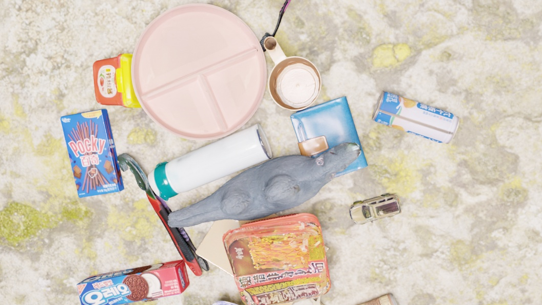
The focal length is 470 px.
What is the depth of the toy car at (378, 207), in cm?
84.0
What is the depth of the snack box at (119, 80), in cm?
83.3
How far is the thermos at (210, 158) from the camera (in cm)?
84.5
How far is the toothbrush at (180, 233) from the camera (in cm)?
89.9
